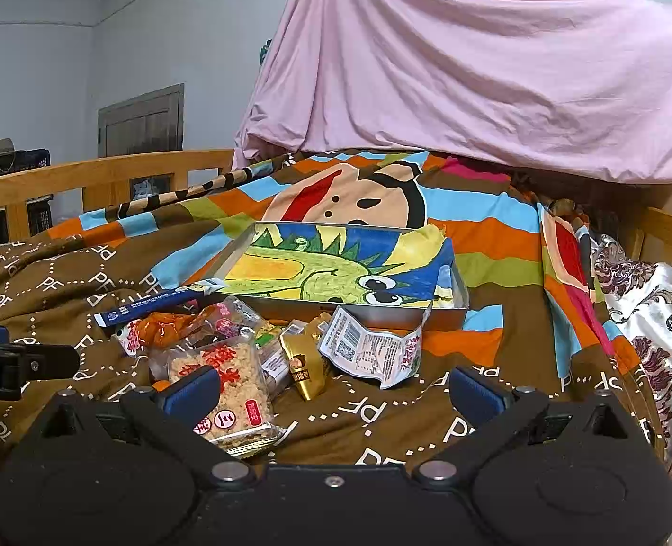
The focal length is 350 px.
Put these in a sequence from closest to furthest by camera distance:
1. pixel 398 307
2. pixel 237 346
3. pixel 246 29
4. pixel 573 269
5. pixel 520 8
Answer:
pixel 237 346 → pixel 398 307 → pixel 573 269 → pixel 520 8 → pixel 246 29

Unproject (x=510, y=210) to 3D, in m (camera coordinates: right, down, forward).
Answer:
(0.331, -0.120, 0.610)

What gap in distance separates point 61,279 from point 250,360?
0.290 m

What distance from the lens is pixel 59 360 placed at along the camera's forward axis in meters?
0.144

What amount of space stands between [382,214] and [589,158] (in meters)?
0.458

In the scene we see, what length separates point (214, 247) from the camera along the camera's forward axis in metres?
0.573

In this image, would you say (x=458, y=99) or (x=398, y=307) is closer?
(x=398, y=307)

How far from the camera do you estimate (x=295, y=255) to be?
1.941 feet

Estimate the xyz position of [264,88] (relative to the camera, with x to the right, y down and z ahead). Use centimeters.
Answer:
(-22.4, -58.5, 100.0)

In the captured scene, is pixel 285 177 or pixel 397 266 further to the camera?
pixel 285 177

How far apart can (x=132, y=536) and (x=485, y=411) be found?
0.325ft

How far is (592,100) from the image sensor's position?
20.20 inches

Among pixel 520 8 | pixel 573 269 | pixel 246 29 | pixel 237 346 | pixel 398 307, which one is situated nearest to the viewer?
pixel 237 346

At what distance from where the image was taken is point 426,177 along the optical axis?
2.319 feet

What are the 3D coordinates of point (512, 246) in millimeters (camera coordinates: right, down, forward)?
(304, -47, 558)

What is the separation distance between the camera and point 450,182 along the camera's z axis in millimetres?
695

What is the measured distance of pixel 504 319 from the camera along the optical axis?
394mm

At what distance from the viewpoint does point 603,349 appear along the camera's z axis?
25.7 cm

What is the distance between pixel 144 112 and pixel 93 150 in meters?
0.650

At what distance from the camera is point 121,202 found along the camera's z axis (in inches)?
26.55

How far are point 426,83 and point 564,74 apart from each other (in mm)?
363

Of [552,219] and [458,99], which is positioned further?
[458,99]

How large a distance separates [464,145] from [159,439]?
2.679ft
